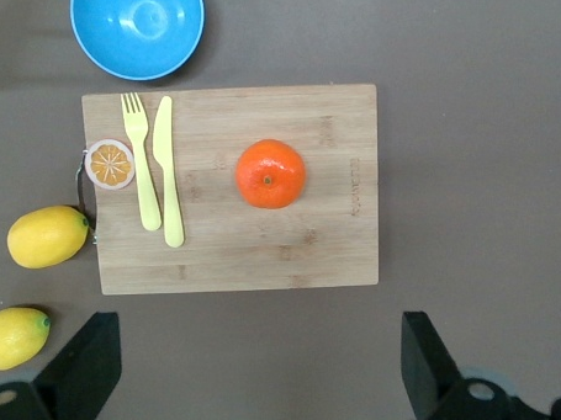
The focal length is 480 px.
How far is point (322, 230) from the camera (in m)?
0.56
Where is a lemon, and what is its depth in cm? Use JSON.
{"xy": [46, 235], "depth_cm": 51.3}
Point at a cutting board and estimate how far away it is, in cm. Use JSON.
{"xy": [317, 242], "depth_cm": 55.8}
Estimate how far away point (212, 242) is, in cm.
55.6
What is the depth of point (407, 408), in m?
0.60
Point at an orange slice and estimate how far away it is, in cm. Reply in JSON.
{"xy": [109, 161], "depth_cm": 53.7}
